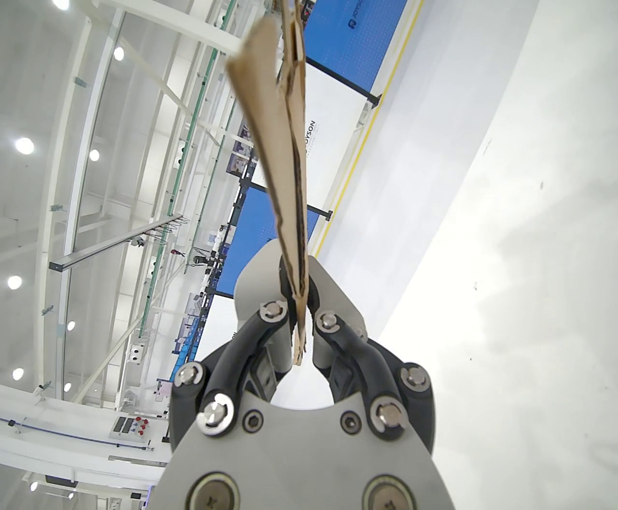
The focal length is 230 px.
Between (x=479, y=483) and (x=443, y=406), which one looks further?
(x=443, y=406)

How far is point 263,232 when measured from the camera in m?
2.95

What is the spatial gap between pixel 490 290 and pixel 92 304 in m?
5.96

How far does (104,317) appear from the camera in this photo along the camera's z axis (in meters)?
4.51

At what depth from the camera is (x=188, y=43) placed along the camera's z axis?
3774mm

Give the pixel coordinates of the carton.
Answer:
(287, 183)

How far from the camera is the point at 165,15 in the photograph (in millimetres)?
2643

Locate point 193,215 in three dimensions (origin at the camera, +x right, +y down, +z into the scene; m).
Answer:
(-2.385, -1.019, 5.079)

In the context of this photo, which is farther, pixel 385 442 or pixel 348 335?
pixel 348 335

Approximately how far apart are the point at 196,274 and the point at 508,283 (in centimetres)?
551.3

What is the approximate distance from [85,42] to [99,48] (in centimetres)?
18.5

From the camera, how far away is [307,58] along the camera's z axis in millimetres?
2401

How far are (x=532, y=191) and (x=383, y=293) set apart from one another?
141.6 centimetres

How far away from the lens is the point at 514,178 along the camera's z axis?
1.156 ft

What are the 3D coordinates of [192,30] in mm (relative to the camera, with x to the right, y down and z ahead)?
(-1432, -3043, 2817)

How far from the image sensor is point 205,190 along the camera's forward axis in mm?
4982

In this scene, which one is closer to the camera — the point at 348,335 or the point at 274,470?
the point at 274,470

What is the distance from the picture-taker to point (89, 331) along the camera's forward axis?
435.9 centimetres
